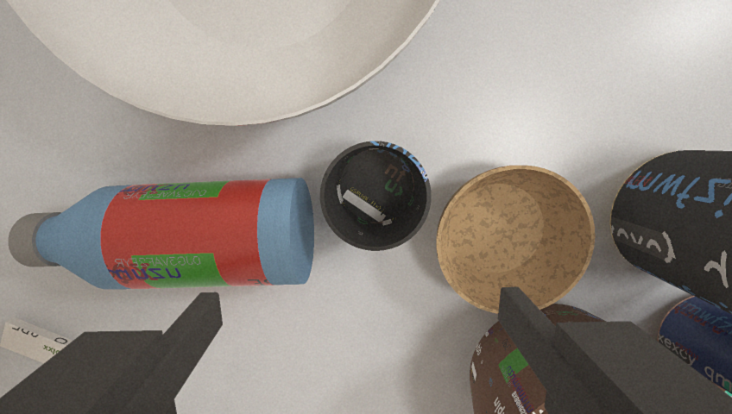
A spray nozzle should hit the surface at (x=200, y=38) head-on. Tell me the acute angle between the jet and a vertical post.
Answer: 26°
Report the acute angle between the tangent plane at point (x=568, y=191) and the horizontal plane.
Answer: 80°
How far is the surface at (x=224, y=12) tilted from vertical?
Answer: 90°
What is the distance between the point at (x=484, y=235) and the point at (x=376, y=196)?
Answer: 0.070 m
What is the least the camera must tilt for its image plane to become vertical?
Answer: 79°
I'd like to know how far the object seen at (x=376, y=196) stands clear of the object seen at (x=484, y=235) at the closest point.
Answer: 0.012 m
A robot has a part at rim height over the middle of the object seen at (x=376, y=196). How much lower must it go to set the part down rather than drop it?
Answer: 0.043 m
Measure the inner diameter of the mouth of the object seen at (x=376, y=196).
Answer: 0.048 m
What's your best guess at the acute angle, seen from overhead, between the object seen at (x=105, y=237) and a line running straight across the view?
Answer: 3°
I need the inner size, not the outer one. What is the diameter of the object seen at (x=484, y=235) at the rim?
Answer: 0.077 m
